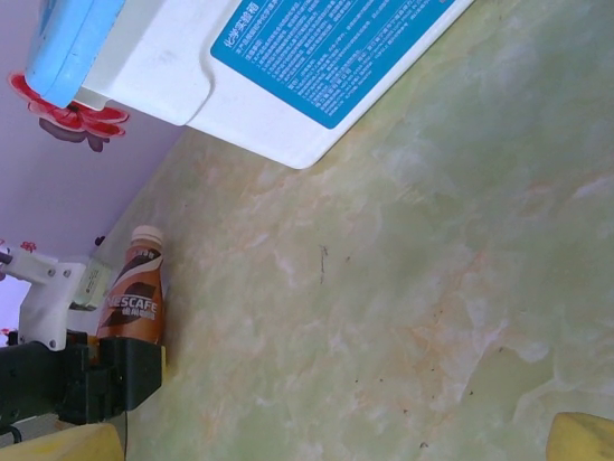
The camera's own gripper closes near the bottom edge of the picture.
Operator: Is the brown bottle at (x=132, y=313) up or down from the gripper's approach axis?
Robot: down
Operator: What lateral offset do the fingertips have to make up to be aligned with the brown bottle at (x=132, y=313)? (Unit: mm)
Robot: 190 millimeters left
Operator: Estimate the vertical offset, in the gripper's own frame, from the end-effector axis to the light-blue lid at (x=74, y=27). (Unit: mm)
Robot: 89 millimeters up
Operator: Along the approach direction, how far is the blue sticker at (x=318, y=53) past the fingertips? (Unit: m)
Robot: about 0.211 meters
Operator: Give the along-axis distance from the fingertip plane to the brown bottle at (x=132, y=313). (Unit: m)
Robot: about 0.298 meters
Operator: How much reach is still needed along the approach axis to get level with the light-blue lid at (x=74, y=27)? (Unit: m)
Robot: about 0.146 meters
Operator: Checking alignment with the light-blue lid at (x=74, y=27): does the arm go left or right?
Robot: left
